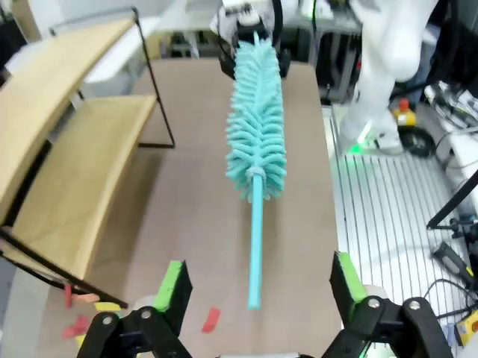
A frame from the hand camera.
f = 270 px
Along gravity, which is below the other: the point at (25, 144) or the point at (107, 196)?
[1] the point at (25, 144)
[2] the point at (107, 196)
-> 2
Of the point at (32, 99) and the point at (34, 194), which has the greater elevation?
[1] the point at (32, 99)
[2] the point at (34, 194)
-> 1
